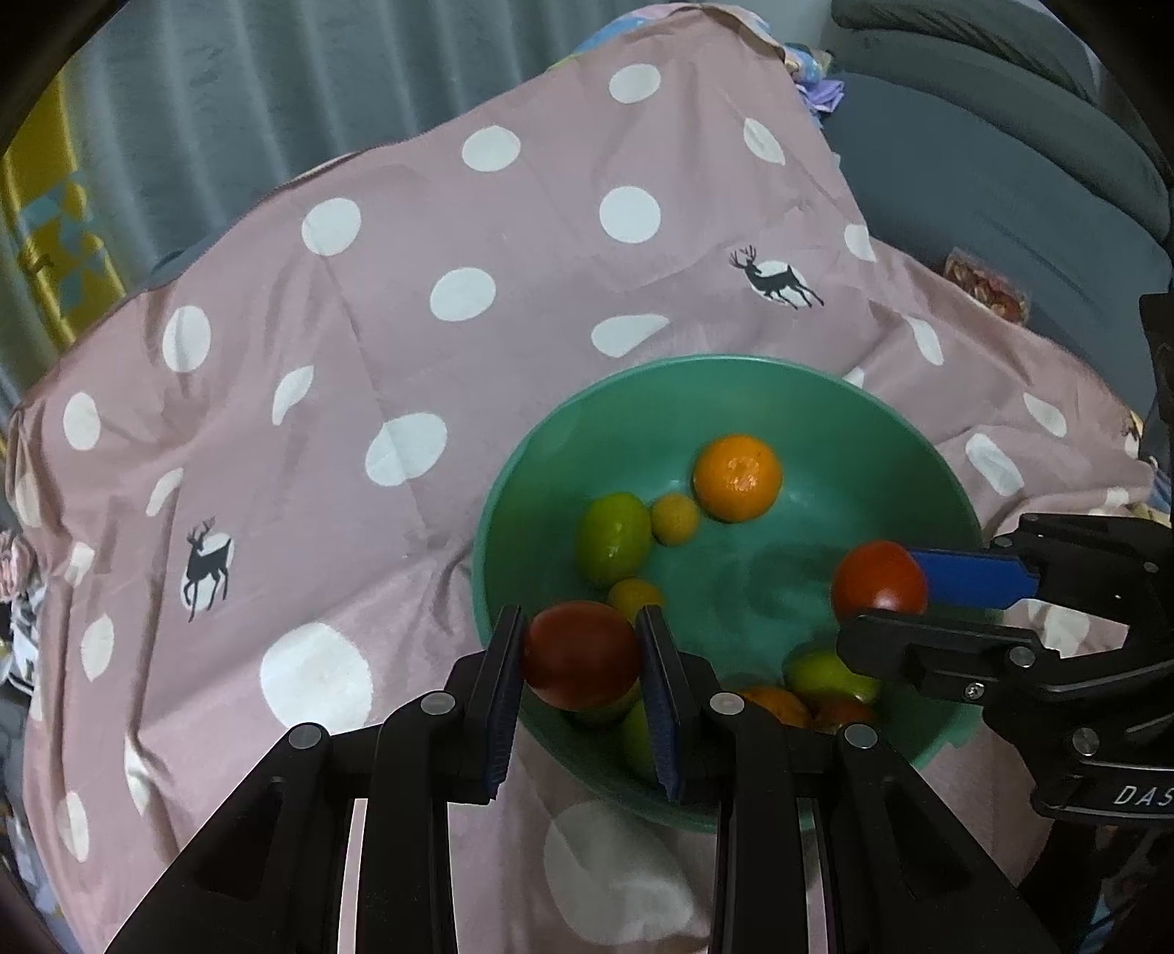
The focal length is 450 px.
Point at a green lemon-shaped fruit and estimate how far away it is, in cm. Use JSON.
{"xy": [613, 544], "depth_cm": 20.8}
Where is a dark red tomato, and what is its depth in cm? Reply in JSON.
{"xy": [580, 654], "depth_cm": 9.9}
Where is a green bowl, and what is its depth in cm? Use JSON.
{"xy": [743, 588], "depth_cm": 21.7}
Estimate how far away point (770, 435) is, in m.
0.226
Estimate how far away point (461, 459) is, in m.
0.295
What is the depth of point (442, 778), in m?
0.065
